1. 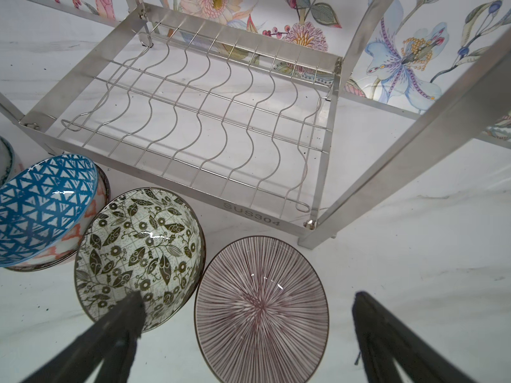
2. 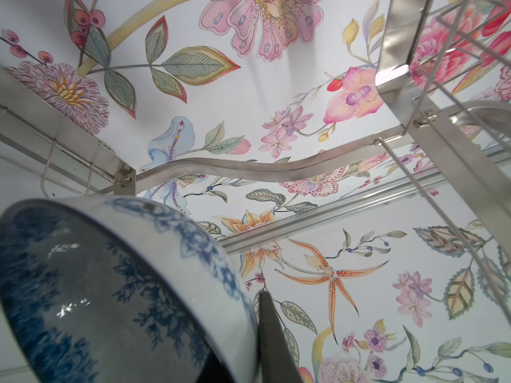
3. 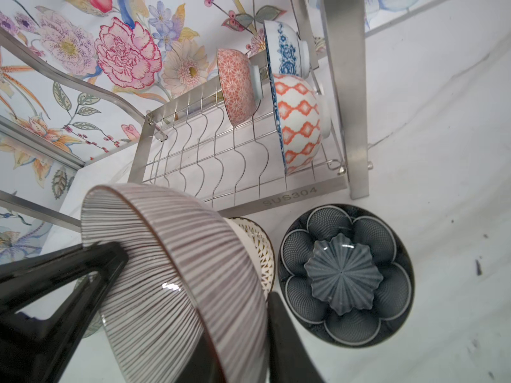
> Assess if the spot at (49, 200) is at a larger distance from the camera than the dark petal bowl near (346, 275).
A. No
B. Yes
B
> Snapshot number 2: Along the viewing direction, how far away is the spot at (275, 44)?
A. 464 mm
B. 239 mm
B
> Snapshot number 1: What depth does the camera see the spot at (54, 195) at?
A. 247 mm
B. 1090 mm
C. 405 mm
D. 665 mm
A
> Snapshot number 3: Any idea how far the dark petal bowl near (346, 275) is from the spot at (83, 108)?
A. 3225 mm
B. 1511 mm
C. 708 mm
C
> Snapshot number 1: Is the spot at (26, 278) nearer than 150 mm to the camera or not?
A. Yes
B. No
B
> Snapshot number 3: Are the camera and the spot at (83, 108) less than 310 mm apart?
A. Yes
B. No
B
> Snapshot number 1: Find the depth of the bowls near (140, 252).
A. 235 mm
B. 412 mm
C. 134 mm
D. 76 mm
A
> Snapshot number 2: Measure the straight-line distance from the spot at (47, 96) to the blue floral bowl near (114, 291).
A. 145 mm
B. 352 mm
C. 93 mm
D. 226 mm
D
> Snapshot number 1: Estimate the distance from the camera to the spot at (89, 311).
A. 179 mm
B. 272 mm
A
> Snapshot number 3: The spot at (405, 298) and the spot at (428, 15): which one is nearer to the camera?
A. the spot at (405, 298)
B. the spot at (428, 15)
A
